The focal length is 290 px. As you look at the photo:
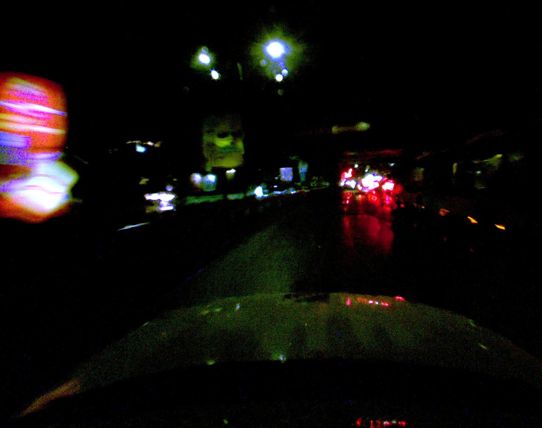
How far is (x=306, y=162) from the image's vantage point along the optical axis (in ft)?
95.0

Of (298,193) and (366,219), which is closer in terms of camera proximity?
(366,219)

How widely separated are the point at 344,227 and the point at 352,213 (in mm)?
4783

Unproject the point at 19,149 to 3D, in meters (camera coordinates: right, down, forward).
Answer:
(-5.80, -1.53, 7.34)

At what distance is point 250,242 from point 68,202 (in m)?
4.82

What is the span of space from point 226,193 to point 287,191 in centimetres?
2765

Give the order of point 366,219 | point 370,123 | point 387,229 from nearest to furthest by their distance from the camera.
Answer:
point 387,229 < point 366,219 < point 370,123

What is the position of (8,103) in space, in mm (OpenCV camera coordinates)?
(-6014, -2542, 7191)

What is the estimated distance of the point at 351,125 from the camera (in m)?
28.9

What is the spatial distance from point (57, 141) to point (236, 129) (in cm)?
891

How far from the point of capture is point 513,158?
6.09 meters

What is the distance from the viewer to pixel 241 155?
15.6m

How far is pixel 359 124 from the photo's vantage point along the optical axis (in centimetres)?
2852

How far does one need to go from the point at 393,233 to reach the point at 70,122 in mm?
9603

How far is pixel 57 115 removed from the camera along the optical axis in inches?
303

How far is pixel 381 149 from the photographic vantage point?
29650mm

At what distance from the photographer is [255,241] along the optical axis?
8.11 metres

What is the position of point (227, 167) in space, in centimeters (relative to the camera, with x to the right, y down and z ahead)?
(-227, -251, 1586)

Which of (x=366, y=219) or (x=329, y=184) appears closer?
(x=366, y=219)

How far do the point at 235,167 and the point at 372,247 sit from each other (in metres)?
10.3

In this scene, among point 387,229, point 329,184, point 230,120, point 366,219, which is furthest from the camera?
point 329,184

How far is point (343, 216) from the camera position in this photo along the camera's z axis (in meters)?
13.8

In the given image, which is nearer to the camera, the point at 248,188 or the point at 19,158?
the point at 19,158
